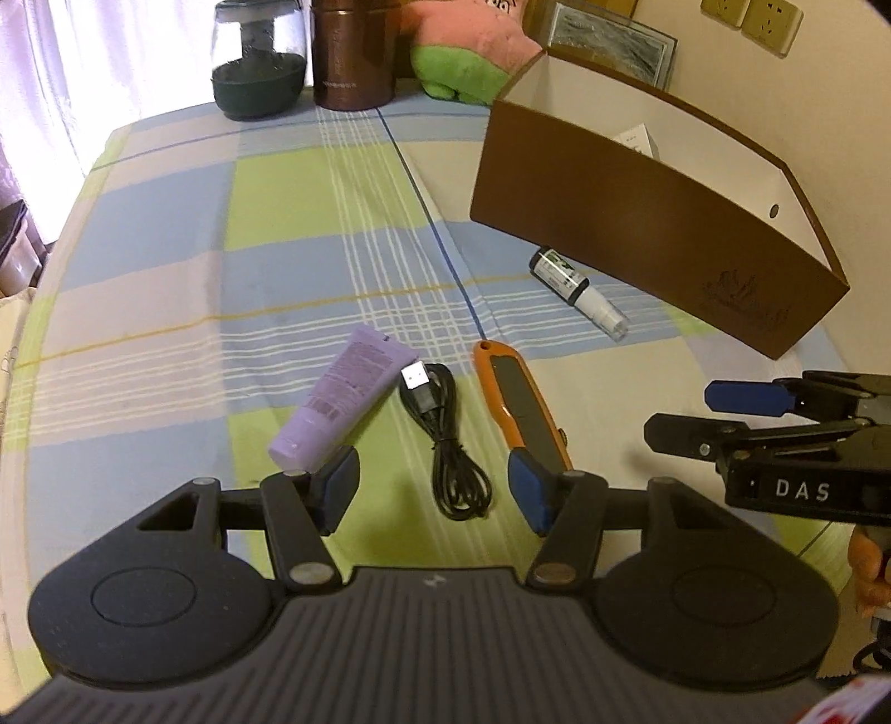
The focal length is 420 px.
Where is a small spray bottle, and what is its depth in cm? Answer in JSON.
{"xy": [579, 293], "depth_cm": 29.7}
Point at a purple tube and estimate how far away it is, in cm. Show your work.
Location: (342, 412)
Edges: (316, 383), (360, 419)
Size in pixels = sqrt((360 - 316)^2 + (419 - 383)^2) = 57 px
Actual size: about 3.2 cm
Depth = focal length * actual size / size in pixels = 420 * 3.2 / 57 = 23.6 cm
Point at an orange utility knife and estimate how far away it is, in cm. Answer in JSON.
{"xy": [520, 401], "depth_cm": 24.4}
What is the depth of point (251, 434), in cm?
22.6
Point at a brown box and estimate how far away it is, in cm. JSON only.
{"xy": [640, 222], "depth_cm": 28.1}
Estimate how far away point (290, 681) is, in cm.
3.7
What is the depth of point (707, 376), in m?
0.290
